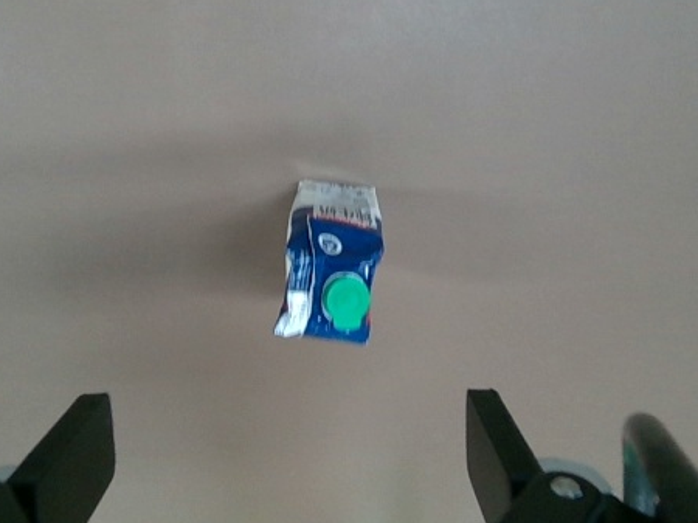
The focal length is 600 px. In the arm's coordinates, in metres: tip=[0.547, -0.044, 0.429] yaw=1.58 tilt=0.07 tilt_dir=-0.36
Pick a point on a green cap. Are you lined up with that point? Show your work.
Green cap: pixel (345, 295)
Spot straight below the gripper: (326, 162)
Offset right in the image ≈ 0.016 m
Offset up in the image ≈ -0.059 m
Image right, in the arm's axes = (cos(yaw), sin(yaw)) = (cos(1.58), sin(1.58)) = (-0.009, 1.000)
Image up, in the arm's axes = (-sin(yaw), cos(yaw)) = (-1.000, -0.009)
Move = offset right · image right + offset up · image up = 0.016 · (-0.009, 1.000) + (-0.059) · (-1.000, -0.009) = (0.059, 0.017) m
Target = tip + move = (0.547, -0.044) + (0.059, 0.017) = (0.606, -0.027) m
Distance to move = √(0.059² + 0.017²) = 0.061 m
Lined up (within 0.02 m)? 0.061 ≥ 0.02, so no
